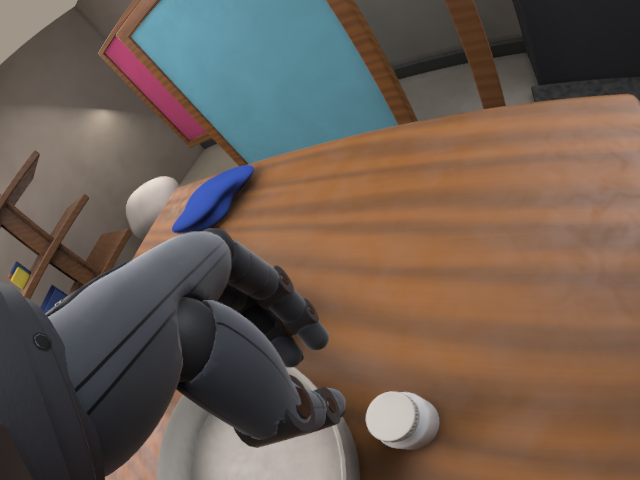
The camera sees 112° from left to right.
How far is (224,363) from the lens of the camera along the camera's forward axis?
0.08 metres

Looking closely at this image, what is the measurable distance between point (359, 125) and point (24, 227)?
201.4 cm

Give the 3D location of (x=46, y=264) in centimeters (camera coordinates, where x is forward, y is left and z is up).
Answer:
(145.2, 160.2, -14.4)

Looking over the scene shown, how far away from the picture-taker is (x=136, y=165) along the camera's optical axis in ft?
9.97

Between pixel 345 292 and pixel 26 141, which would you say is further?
pixel 26 141

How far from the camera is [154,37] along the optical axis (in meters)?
1.37

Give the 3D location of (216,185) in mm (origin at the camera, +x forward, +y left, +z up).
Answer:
(612, 201, 106)

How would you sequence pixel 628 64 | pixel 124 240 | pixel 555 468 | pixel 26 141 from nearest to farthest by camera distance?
1. pixel 555 468
2. pixel 628 64
3. pixel 124 240
4. pixel 26 141

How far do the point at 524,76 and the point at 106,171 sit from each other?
141.39 inches

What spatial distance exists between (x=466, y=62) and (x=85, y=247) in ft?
11.74

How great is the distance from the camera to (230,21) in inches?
47.85

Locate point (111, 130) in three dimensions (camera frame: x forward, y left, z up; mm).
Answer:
(2786, 2152, 1130)

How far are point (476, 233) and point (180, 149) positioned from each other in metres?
3.78

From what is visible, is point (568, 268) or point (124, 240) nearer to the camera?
point (568, 268)

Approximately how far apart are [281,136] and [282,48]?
22.65 inches

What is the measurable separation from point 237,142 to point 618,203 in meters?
2.00

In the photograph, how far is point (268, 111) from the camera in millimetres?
1655

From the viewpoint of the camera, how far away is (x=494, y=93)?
1107mm

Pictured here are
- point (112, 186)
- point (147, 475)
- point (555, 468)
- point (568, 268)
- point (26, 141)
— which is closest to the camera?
point (555, 468)

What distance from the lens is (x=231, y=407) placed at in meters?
0.08

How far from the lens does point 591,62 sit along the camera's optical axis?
1080mm

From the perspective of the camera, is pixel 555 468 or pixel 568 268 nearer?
pixel 555 468

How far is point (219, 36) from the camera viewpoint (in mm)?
1301
